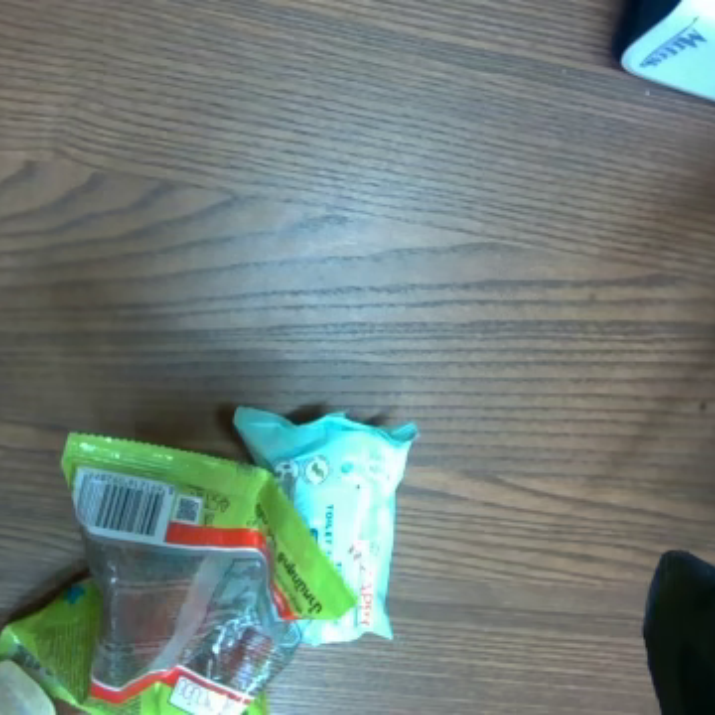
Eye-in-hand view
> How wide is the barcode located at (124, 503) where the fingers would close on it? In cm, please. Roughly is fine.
2 cm
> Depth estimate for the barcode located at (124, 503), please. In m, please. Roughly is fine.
0.24 m
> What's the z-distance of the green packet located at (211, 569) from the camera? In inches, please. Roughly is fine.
10 in
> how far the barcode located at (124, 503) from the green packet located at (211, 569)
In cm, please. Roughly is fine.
5 cm
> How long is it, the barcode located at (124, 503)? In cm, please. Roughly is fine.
3 cm
